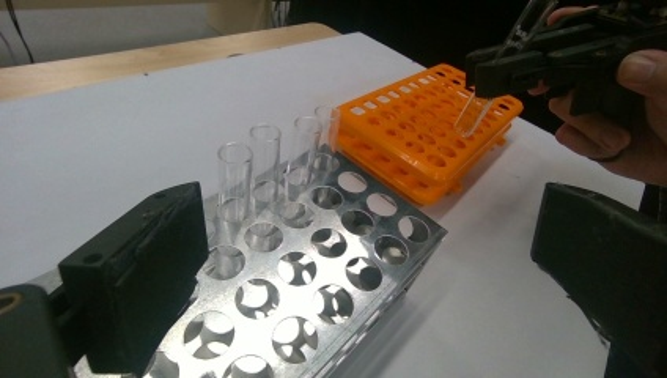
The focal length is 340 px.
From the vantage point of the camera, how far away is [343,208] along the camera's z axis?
7.59 inches

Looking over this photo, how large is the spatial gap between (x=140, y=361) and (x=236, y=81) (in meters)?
0.394

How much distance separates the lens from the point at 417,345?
8.72 inches

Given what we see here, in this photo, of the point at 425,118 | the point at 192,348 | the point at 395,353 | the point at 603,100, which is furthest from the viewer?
the point at 425,118

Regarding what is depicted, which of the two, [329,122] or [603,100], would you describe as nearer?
[329,122]

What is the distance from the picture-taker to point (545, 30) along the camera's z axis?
243 mm

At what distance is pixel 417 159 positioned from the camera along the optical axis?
0.944ft

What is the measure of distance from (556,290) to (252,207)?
0.852ft

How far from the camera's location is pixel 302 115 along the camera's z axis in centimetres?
38.8

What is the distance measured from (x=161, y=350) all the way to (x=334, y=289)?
0.239 ft

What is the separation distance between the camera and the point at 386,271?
0.169m

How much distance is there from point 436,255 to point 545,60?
0.159 m

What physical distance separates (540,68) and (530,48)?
0.105 ft

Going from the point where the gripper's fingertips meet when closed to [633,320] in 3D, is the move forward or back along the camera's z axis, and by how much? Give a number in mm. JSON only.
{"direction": "back", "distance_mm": 47}

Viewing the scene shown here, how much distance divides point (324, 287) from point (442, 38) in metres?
1.188

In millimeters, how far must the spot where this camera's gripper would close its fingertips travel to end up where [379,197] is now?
99

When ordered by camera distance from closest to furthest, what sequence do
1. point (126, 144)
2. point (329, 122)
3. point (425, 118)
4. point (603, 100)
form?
point (329, 122)
point (603, 100)
point (126, 144)
point (425, 118)

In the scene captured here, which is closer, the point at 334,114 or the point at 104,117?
the point at 334,114

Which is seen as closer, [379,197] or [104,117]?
[379,197]

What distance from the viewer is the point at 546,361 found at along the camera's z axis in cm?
23.2

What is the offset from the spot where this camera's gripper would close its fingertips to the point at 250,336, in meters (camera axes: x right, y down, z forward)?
(-0.042, 0.051, 0.020)

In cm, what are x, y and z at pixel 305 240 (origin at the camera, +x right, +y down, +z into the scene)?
(-1.3, 2.6, 17.2)

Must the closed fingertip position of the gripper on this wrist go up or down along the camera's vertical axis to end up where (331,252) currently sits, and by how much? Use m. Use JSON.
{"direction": "down", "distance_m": 0.026}

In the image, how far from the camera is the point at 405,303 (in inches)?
9.56

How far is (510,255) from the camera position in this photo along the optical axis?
298 millimetres

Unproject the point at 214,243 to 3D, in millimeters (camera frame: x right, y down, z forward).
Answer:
(-55, 26, 160)

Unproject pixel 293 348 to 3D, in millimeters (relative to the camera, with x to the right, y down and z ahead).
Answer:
(-15, 63, 133)
